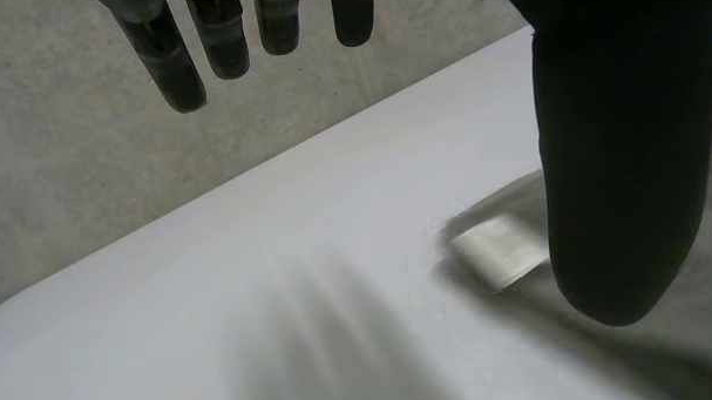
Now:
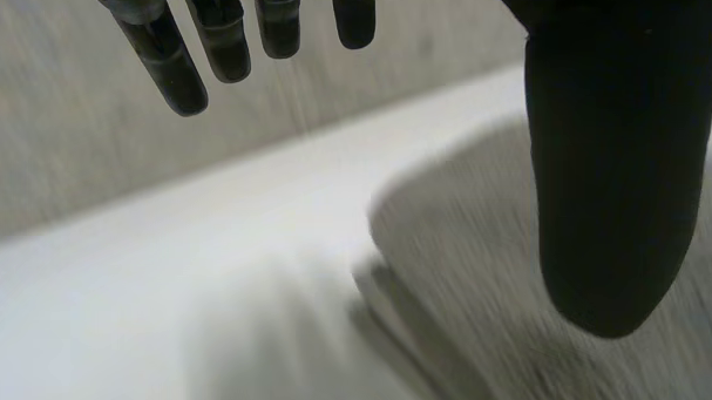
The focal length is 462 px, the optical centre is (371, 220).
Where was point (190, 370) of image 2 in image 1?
[378, 306]
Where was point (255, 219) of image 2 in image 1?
[366, 180]
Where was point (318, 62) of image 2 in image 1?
[378, 29]
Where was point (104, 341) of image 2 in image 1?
[278, 298]
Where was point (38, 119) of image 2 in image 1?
[135, 119]
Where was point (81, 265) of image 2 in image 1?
[211, 244]
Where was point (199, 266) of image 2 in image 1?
[334, 226]
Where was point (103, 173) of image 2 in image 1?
[196, 163]
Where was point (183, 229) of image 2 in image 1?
[297, 199]
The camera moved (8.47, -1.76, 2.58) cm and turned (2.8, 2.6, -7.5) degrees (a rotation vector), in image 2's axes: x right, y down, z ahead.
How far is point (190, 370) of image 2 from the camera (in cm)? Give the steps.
Same point in image 1: (378, 306)
Lens distortion: small
With the camera's turn undone = (378, 306) rotated by (-2.8, -2.6, 7.5) degrees = (344, 328)
Disparity in x = 344 - 190 = 154 px
Pixels from centre = 344 - 371 = -27 px
Depth = (focal length * move right - pixels from centre * move ahead) / disparity = (462 * 8.47 - (-27) * 2.58) / 154 = (3913.14 - (-69.66)) / 154 = 3982.8 / 154 = 25.9 cm
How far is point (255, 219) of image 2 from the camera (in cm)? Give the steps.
Same point in image 1: (366, 180)
Lens distortion: small
With the camera's turn undone = (366, 180) rotated by (-2.8, -2.6, 7.5) degrees = (349, 201)
Disparity in x = 349 - 255 = 94 px
Pixels from centre = 349 - 371 = -22 px
Depth = (focal length * move right - pixels from centre * move ahead) / disparity = (462 * 8.47 - (-22) * 2.58) / 94 = (3913.14 - (-56.76)) / 94 = 3969.9 / 94 = 42.2 cm
